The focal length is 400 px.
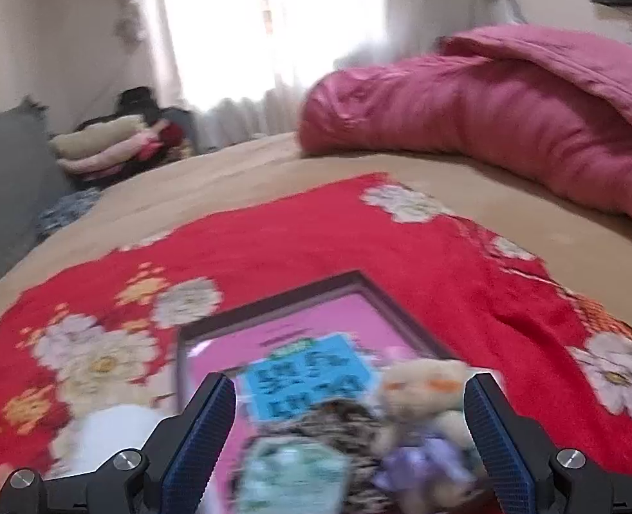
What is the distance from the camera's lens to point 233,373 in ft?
1.243

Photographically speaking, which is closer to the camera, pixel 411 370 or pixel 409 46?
pixel 411 370

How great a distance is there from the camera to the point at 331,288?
465 millimetres

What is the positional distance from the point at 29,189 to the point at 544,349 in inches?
68.80

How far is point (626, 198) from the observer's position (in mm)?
433

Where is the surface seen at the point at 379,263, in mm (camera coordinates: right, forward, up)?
(85, 528, -9)

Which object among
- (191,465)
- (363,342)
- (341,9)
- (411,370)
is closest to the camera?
(191,465)

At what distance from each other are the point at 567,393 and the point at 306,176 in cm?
87.0

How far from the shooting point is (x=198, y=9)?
7.730 feet

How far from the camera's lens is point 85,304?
0.615m

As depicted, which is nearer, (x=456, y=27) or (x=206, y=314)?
(x=206, y=314)

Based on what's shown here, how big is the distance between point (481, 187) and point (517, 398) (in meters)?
0.552

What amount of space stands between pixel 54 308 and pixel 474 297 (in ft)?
2.280

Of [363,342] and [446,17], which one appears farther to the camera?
[446,17]

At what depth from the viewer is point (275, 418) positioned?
31.6 cm

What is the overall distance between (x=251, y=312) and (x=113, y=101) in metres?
2.769

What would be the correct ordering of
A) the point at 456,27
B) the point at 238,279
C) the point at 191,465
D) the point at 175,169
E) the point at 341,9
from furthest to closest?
the point at 456,27
the point at 341,9
the point at 175,169
the point at 238,279
the point at 191,465

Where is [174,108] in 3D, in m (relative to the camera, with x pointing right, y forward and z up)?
(-0.991, 2.490, 1.020)

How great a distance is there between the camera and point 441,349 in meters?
0.316

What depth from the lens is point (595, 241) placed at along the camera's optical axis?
0.456m

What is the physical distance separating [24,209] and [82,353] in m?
1.129

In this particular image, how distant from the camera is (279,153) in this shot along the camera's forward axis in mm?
1427

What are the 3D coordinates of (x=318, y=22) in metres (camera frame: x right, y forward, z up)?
(-0.020, 2.655, 1.786)
